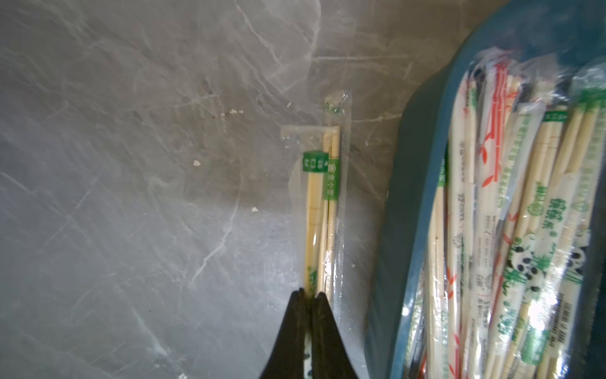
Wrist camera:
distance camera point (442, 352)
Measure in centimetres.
approx. 14.4 centimetres
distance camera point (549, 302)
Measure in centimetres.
approx. 13.8 centimetres
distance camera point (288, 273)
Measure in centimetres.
approx. 15.8 centimetres
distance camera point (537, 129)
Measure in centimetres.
approx. 13.1 centimetres
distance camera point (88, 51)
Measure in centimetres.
approx. 13.5 centimetres
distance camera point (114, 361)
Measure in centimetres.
approx. 16.4 centimetres
